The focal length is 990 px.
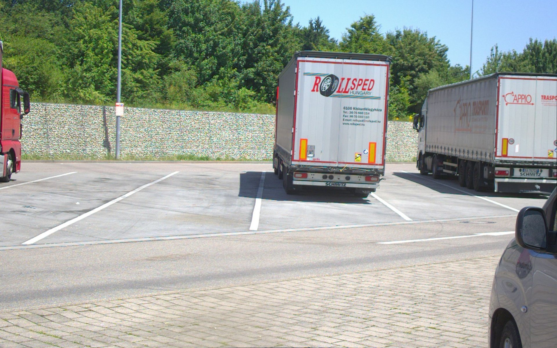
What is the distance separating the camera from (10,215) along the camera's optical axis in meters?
19.7

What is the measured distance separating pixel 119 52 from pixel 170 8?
23.7 feet

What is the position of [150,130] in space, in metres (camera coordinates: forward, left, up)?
(49.93, 6.32, 1.97)

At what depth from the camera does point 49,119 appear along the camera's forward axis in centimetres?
4599

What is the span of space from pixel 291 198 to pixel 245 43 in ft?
105

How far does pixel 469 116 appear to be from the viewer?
37.9 m

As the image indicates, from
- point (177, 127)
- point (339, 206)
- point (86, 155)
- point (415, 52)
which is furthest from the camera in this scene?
point (415, 52)

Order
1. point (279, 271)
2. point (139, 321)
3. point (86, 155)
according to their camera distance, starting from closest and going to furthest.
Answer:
point (139, 321) → point (279, 271) → point (86, 155)

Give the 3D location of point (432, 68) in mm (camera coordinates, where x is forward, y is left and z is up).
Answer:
(71494, -11197, 7304)

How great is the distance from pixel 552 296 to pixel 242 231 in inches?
564

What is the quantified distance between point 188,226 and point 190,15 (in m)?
38.8

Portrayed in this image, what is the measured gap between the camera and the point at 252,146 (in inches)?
2158

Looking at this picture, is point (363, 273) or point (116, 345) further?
point (363, 273)

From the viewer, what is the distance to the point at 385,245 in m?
16.0

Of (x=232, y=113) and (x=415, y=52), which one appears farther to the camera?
(x=415, y=52)

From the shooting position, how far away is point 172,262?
526 inches

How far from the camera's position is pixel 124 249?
15.0 m

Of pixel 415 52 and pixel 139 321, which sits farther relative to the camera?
pixel 415 52

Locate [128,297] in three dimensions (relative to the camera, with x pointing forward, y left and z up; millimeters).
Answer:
(9894, 1476, -1259)

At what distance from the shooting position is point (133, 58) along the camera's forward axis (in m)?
52.5

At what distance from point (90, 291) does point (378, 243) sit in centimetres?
730

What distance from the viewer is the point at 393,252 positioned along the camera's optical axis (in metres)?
14.9

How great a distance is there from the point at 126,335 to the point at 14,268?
213 inches
